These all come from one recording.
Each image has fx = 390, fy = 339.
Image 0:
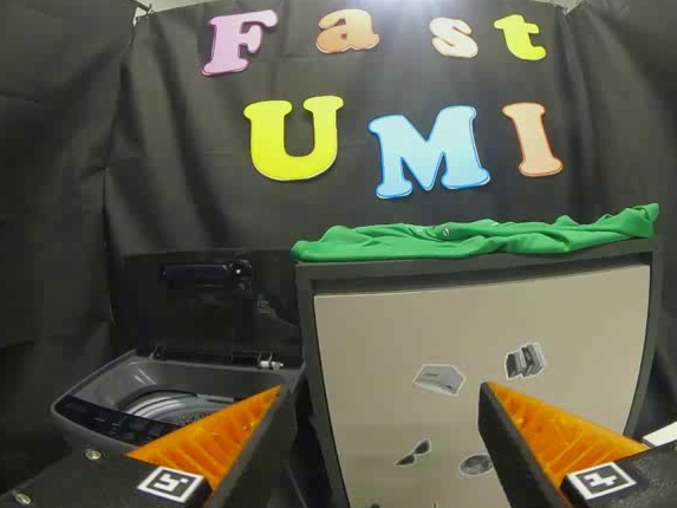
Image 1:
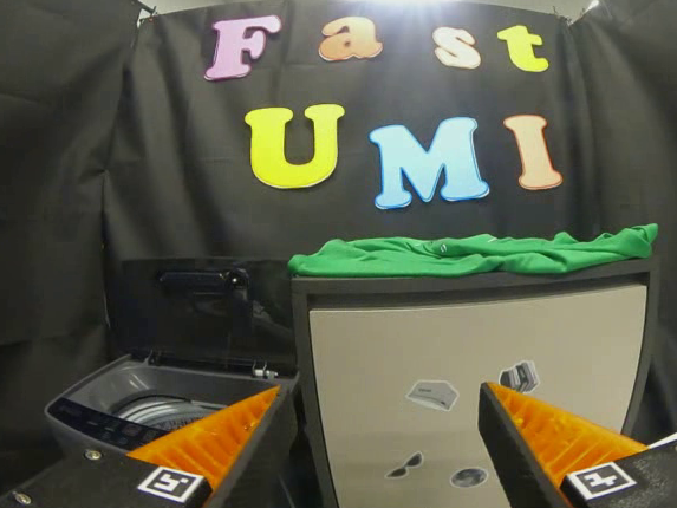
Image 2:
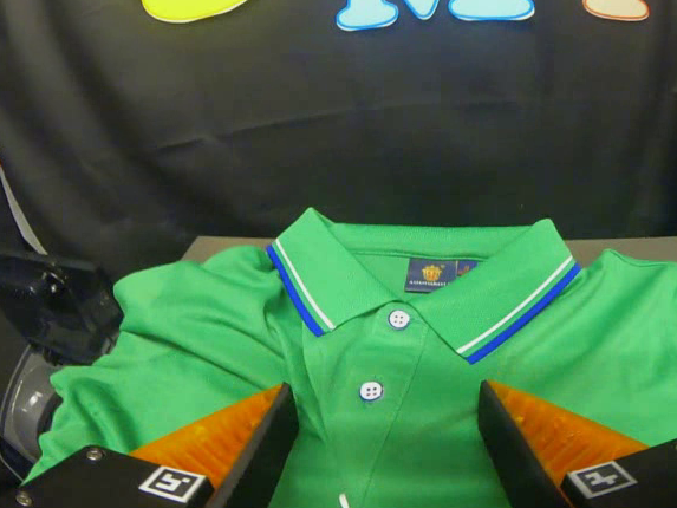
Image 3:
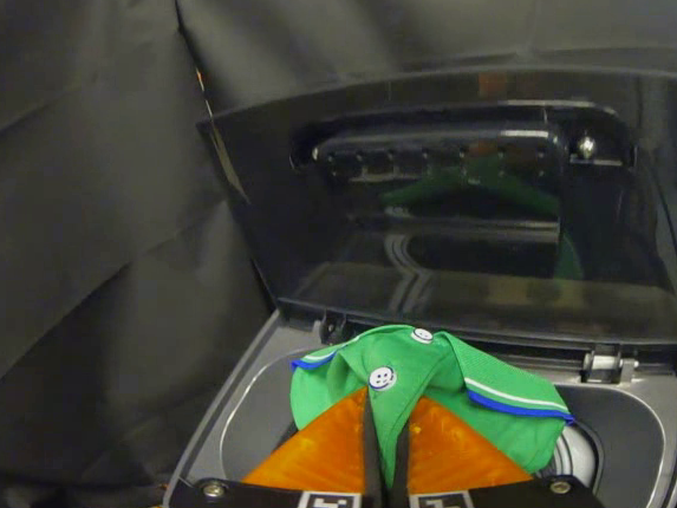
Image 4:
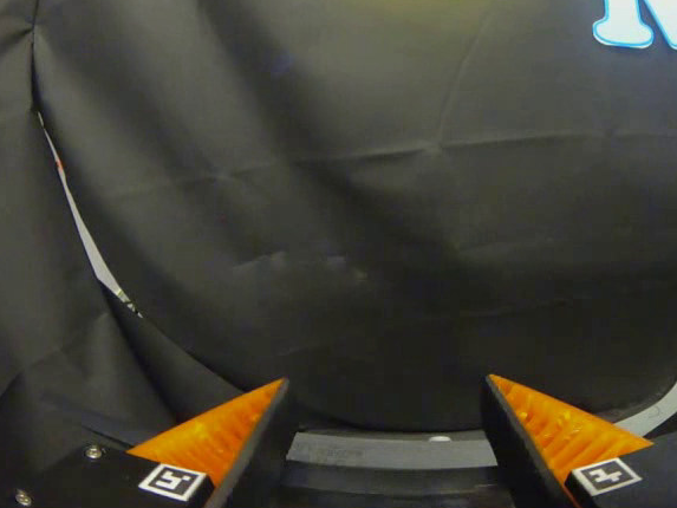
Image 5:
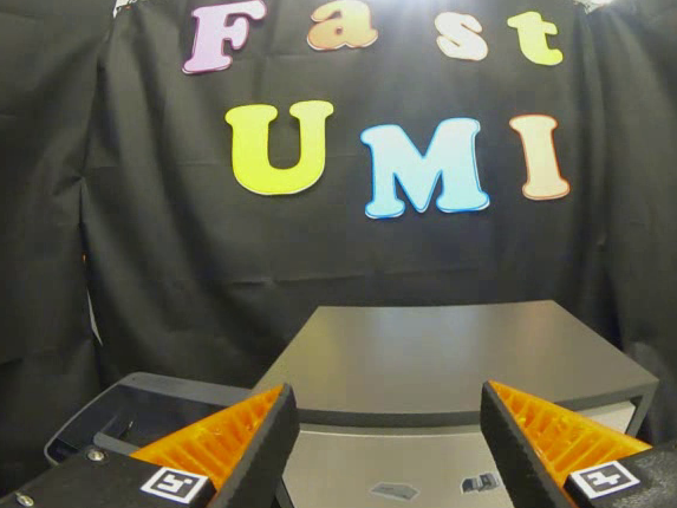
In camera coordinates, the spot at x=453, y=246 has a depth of 41.5 in.
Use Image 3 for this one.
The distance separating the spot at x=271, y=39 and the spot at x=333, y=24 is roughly 4.6 in.
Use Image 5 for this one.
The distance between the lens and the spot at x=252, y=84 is 42.9 in.
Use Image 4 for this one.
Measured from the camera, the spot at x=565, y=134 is 20.3 in away.
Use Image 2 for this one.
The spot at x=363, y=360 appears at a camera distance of 6.8 in.
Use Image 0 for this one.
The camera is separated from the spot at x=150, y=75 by 44.6 in.
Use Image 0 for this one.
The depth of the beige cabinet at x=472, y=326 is 13.7 in.
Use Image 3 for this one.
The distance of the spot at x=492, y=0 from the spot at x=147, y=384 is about 40.2 in.
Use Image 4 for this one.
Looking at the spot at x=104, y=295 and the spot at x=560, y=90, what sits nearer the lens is the spot at x=560, y=90.
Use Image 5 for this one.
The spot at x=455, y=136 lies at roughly 40.5 in from the camera.
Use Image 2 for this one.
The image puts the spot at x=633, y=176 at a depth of 24.6 in.
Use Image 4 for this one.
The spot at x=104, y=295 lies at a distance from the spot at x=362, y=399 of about 25.3 in.
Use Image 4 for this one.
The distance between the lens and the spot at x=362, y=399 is 35.2 in.
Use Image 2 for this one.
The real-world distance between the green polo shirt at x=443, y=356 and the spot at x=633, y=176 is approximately 30.2 in.
